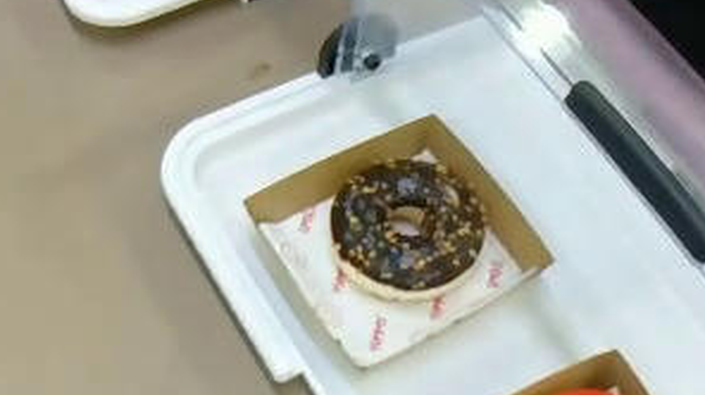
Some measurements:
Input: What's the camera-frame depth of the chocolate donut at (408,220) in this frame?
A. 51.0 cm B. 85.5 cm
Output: A.
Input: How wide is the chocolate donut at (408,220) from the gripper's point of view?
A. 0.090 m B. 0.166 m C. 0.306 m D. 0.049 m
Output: A.
